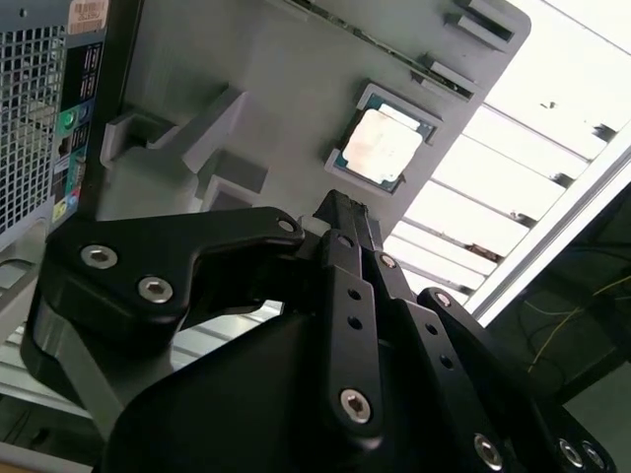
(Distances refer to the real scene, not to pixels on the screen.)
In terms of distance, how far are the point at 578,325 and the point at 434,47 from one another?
5.117 feet

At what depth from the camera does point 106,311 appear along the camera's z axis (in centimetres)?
6.5

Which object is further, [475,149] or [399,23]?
[475,149]

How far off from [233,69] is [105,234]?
0.203 meters

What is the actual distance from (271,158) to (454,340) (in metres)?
0.206

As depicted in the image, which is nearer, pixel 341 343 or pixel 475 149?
pixel 341 343

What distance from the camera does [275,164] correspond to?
28.3 centimetres

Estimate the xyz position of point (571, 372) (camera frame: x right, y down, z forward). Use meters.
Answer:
(1.051, 0.567, 1.577)

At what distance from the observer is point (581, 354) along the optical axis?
151.7cm

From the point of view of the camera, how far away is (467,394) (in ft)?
0.249

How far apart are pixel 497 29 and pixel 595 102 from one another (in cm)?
10.1

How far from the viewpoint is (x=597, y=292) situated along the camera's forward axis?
4.395 feet

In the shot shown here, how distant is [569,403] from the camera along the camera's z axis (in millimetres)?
1656

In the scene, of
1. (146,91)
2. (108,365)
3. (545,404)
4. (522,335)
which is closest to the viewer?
(108,365)

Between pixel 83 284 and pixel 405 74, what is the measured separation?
23.5 cm

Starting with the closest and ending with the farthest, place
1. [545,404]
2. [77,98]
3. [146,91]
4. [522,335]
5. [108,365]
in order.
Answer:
[108,365], [545,404], [77,98], [146,91], [522,335]

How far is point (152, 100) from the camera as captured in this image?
10.32 inches

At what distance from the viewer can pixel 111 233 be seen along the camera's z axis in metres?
0.078

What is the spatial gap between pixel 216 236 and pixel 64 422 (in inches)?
97.76

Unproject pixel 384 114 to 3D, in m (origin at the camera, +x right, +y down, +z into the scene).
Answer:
(0.045, -0.076, 0.249)

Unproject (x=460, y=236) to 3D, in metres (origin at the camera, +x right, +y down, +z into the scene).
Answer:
(0.120, 0.001, 0.318)

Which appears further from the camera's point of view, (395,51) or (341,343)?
(395,51)

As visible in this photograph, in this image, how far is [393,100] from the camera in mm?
246
